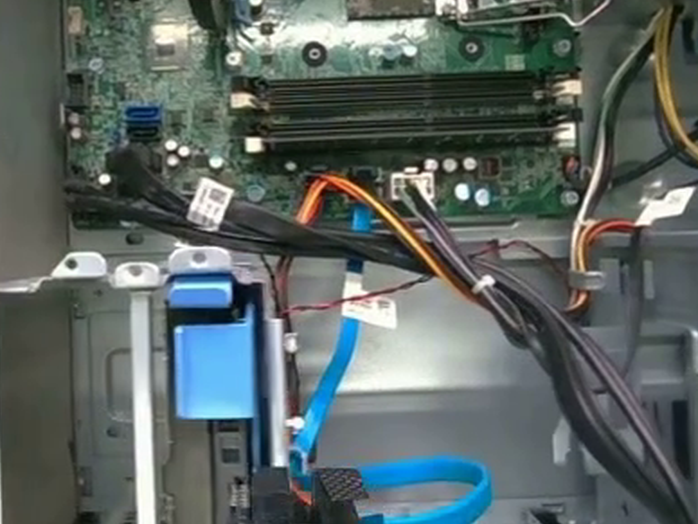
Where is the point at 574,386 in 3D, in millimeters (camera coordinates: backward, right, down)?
(-256, 76, 42)

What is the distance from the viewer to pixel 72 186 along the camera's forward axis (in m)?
0.304

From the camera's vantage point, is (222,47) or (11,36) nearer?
(11,36)

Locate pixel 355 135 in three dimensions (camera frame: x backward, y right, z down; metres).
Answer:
(-0.321, 0.002, -0.057)

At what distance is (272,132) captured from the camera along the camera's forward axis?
32.7 cm

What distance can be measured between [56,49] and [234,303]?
181 mm

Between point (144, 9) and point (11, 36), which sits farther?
point (144, 9)

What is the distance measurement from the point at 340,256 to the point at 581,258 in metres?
0.114

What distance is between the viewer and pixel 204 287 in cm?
19.2

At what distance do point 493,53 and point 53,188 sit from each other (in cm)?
21.5

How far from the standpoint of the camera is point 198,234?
0.909ft

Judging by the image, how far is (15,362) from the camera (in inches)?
10.20

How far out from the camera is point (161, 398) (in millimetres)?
206

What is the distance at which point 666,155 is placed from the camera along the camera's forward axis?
36.1 cm

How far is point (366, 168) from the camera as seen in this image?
318mm

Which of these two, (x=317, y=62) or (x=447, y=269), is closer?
(x=447, y=269)

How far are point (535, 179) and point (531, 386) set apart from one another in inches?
4.04
